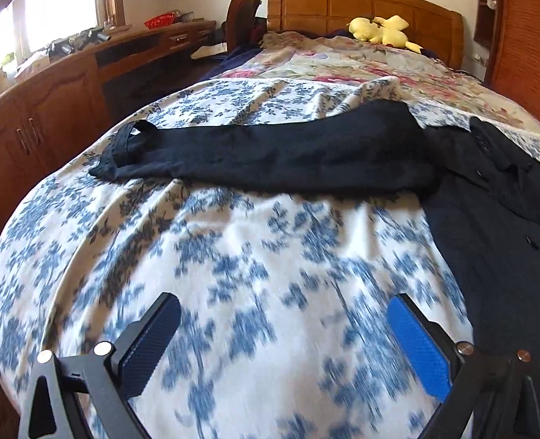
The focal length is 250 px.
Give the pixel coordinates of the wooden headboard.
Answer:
(359, 6)

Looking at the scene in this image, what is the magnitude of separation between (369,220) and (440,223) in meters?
0.068

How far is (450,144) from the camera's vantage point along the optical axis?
0.963 ft

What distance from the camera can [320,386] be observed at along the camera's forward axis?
103 mm

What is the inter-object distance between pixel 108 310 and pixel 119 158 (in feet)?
0.688

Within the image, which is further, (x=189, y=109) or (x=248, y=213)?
(x=189, y=109)

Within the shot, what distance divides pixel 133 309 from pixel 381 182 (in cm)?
23.2

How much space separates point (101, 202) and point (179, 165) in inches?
3.87

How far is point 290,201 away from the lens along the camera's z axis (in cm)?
22.5

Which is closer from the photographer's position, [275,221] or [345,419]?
[345,419]

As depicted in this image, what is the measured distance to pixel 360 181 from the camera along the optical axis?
0.218 meters

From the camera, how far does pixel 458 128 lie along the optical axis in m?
0.330

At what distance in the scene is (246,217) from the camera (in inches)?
8.33

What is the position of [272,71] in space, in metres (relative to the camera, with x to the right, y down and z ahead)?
(0.000, -0.452, 0.659)

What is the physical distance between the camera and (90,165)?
0.953 ft

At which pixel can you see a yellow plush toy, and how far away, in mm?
[383, 30], 1092 mm

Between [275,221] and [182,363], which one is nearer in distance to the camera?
[182,363]

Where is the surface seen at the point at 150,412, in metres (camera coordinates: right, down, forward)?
(-0.067, 0.103, 0.091)

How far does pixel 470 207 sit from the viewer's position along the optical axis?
18.5 centimetres

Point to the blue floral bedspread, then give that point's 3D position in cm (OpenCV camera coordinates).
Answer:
[247, 259], at (-1.6, 2.9, 17.6)
